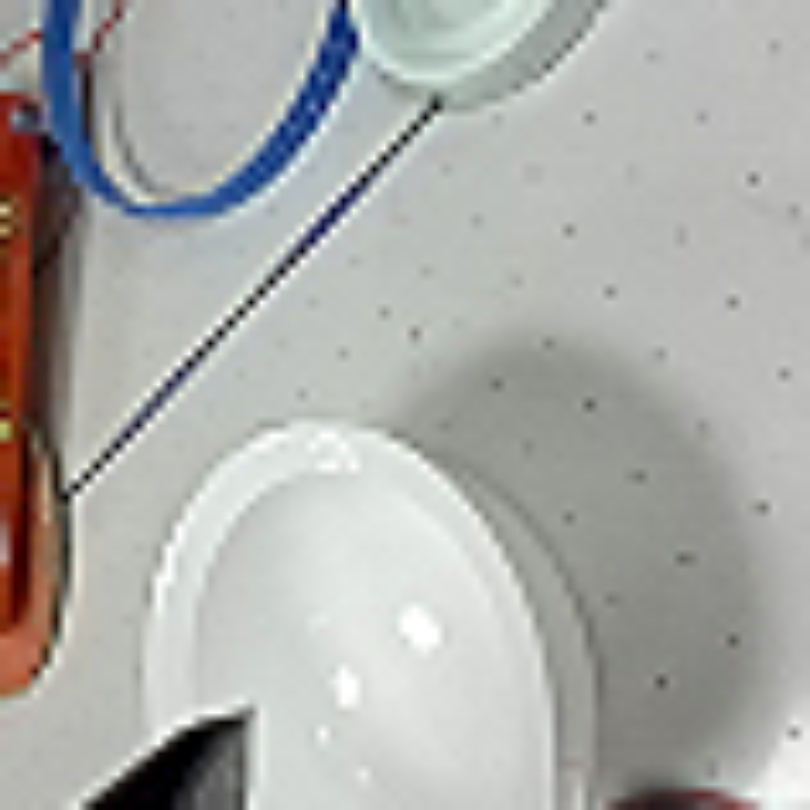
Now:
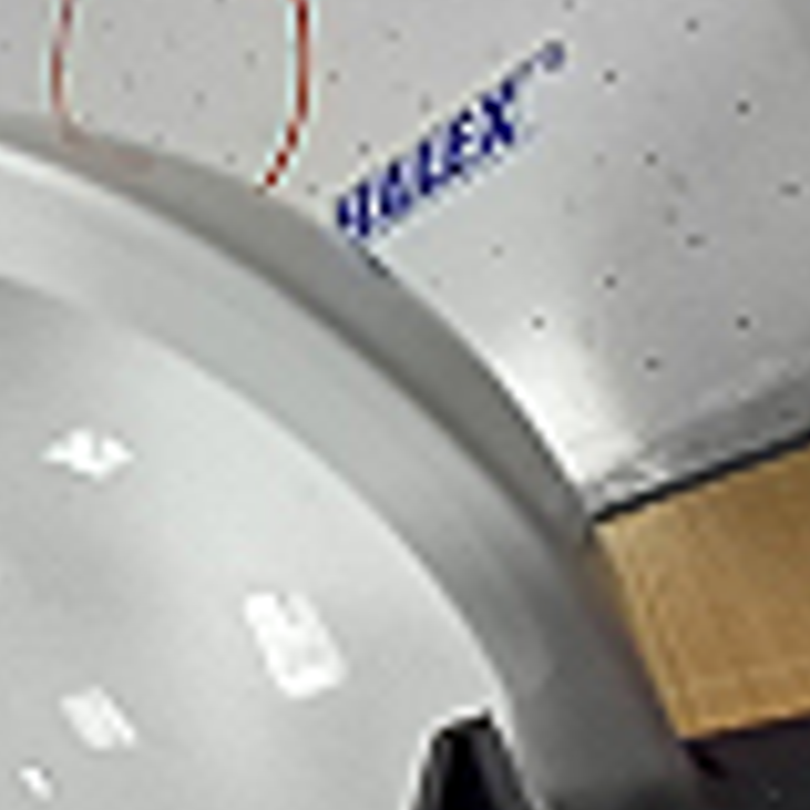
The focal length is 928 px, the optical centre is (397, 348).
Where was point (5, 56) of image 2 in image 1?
out of view
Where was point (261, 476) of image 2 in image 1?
out of view
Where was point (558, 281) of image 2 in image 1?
out of view
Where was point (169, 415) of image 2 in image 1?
out of view
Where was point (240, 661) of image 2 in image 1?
out of view
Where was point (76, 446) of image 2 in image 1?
out of view
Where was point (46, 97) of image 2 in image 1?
out of view
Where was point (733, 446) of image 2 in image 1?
out of view
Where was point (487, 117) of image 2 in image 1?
out of view
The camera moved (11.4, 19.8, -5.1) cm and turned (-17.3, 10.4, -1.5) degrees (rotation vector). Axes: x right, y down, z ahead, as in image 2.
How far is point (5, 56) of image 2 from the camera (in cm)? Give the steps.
In image 1: out of view, so can't triangulate
Depth ~ 37.8 cm
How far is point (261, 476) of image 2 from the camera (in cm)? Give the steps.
In image 1: out of view, so can't triangulate
Depth ~ 14.4 cm
